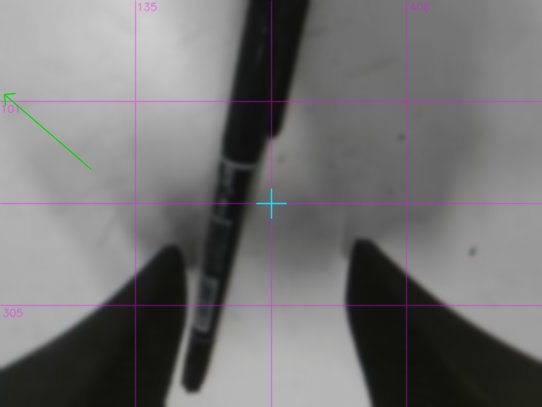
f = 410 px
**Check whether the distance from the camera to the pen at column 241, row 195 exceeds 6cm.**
Yep.

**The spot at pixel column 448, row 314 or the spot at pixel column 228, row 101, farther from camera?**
The spot at pixel column 228, row 101.

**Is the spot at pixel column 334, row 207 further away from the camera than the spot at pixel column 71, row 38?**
Yep.

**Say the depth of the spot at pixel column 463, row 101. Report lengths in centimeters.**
About 11.2cm.

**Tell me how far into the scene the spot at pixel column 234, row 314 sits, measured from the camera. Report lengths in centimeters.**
About 14.1cm.

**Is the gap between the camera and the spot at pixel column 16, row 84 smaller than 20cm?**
Yep.

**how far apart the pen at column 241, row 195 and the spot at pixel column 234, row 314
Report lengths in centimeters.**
About 5.0cm.

